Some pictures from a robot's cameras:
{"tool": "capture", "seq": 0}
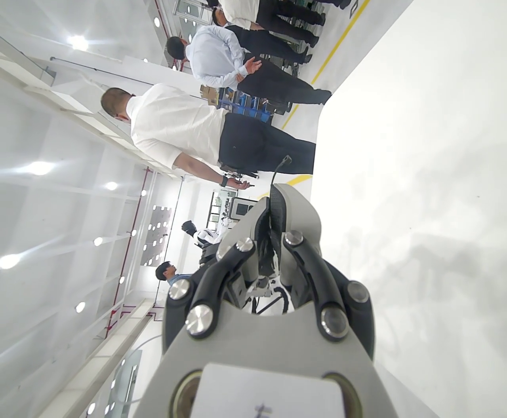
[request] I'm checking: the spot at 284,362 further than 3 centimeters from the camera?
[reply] yes
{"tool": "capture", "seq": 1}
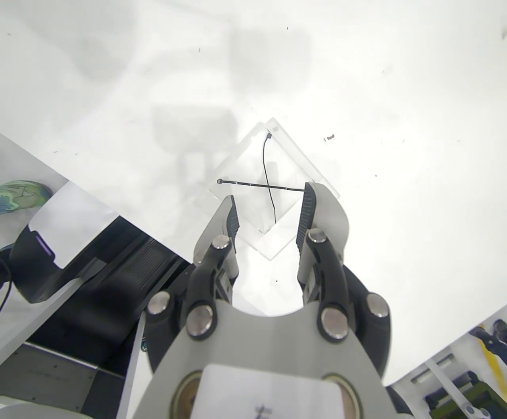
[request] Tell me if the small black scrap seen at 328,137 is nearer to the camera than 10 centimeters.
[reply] no
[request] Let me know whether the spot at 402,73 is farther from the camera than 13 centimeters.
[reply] yes
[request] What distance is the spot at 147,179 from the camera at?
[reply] 17 centimeters
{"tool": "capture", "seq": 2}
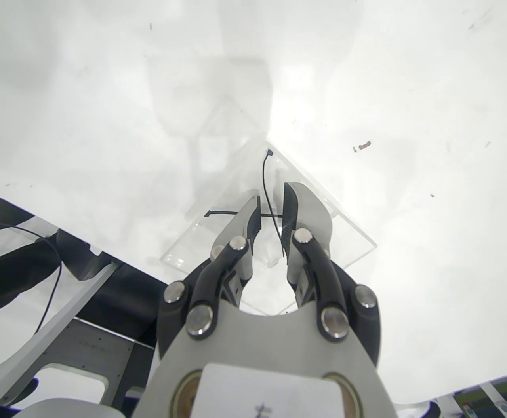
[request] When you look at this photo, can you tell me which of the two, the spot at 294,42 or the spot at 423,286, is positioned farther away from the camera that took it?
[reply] the spot at 423,286
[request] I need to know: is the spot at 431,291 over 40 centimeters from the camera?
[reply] no
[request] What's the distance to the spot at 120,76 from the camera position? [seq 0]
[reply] 436 centimeters
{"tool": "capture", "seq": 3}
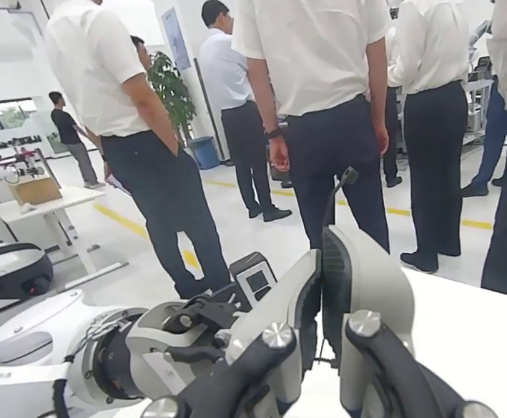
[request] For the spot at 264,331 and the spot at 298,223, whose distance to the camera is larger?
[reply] the spot at 298,223
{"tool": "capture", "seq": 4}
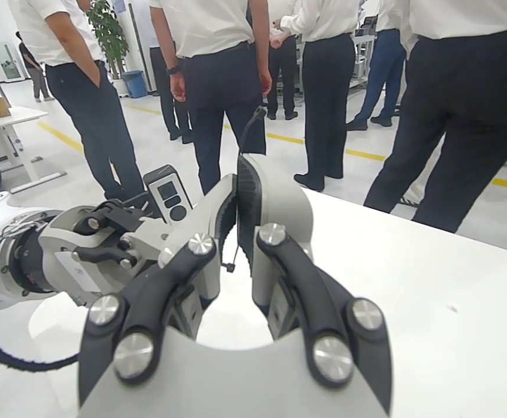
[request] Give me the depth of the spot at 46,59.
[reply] 110 centimeters
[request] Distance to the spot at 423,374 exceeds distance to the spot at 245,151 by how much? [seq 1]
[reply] 152 centimeters
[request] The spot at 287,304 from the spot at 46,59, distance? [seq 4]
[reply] 162 centimeters
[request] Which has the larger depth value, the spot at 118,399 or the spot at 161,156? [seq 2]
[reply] the spot at 118,399
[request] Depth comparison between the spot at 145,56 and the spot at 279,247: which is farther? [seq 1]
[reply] the spot at 279,247
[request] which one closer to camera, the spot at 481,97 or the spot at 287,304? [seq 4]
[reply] the spot at 287,304
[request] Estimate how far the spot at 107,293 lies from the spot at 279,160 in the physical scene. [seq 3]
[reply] 187 centimeters
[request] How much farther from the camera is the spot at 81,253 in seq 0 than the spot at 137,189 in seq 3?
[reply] 266 centimeters
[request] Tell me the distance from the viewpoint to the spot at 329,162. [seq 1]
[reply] 20 centimeters
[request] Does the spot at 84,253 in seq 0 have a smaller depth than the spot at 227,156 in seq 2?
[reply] no
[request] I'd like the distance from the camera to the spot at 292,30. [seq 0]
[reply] 252 centimeters
